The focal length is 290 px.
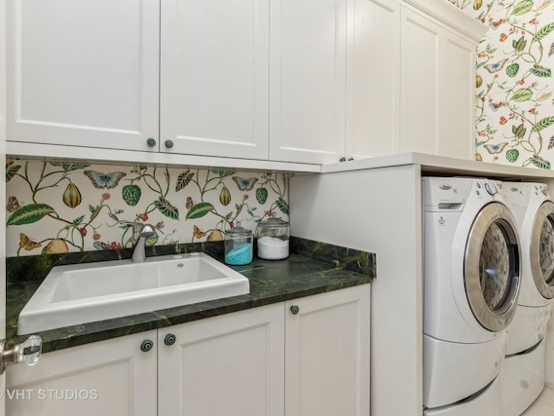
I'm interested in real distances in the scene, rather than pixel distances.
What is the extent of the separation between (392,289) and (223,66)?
120 centimetres

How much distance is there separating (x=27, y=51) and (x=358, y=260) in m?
1.47

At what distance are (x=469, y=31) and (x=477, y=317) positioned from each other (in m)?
2.08

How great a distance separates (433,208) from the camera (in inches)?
44.8

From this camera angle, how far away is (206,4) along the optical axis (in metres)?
1.20

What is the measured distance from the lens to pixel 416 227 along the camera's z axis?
3.65 feet

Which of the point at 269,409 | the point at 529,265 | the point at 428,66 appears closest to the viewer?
the point at 269,409

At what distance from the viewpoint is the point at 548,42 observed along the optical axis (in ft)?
6.53

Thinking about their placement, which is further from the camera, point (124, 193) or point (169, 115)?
point (124, 193)

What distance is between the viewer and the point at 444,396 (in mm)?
1170

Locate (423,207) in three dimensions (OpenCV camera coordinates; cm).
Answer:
(58, 0, 115)

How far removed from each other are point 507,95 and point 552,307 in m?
1.50

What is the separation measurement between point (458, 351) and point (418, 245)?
1.55ft

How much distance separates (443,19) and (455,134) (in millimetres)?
782

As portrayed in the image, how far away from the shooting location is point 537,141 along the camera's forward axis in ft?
6.71

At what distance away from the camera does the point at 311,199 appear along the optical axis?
166cm

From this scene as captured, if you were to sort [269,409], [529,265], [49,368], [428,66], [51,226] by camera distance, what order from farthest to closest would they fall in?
[428,66]
[529,265]
[51,226]
[269,409]
[49,368]

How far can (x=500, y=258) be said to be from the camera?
55.0 inches

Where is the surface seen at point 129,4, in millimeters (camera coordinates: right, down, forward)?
(-547, -756, 1054)

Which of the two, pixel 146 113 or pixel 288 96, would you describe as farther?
pixel 288 96

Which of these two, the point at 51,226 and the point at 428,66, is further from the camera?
the point at 428,66

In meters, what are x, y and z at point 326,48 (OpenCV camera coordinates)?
(0.26, -0.84, 1.52)

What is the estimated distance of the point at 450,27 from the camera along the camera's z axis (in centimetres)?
206
